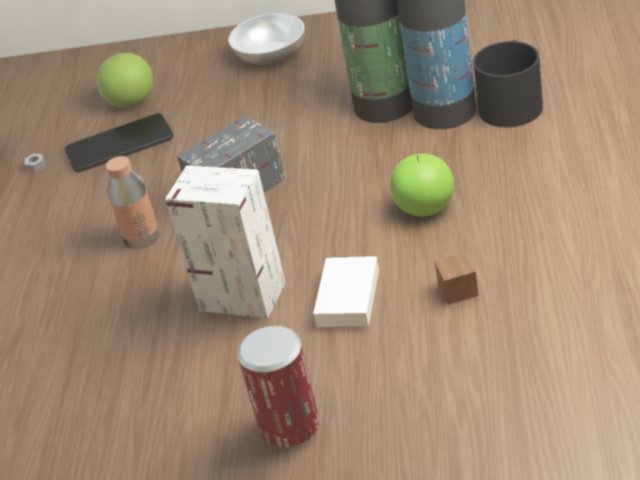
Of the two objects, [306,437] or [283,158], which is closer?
[306,437]

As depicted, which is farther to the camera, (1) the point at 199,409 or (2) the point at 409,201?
(2) the point at 409,201

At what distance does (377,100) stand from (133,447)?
635 mm

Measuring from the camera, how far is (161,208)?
1746 millimetres

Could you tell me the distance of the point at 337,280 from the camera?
60.35 inches

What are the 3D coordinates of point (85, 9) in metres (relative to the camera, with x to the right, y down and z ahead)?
(-0.380, -0.373, 2.096)

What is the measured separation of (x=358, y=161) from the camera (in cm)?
175.3

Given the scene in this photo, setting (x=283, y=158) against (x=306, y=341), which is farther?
(x=283, y=158)

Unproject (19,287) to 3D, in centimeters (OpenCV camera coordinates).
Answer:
(-38.6, 6.1, 166.3)

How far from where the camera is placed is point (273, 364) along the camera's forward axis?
129.5cm

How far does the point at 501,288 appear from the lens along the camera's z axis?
1.507 meters

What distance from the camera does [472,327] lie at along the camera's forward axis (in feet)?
4.806

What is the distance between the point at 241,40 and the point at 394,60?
352 millimetres

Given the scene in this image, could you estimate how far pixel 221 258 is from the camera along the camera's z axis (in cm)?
149.4

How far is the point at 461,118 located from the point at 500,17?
11.33 inches

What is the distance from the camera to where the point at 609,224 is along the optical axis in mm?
1564

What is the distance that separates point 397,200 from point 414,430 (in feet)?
1.167
